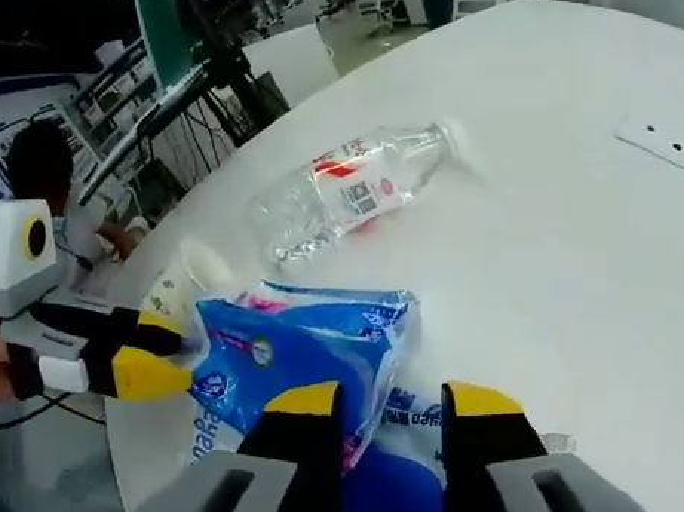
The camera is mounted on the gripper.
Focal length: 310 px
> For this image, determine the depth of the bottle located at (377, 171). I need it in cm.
20.0cm or so.
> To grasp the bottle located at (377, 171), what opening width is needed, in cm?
That'd be about 5.4cm.
